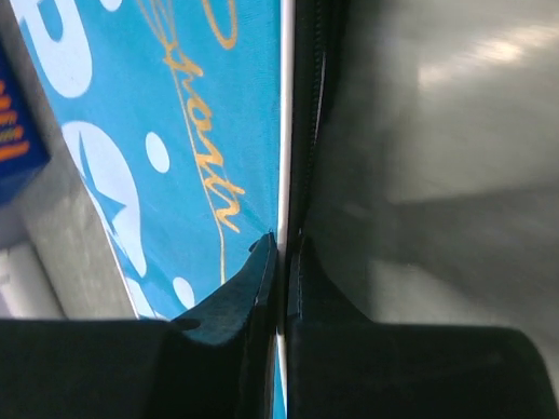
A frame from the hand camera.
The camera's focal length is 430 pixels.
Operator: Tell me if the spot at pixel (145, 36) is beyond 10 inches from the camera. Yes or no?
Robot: no
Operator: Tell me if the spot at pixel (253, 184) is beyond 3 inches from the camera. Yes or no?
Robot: yes
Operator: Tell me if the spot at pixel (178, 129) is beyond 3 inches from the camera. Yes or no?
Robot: yes
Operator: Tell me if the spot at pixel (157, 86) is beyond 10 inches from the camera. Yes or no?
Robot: no
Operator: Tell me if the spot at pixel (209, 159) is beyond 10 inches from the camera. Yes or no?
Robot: no
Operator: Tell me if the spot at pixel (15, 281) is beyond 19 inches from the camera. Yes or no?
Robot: yes
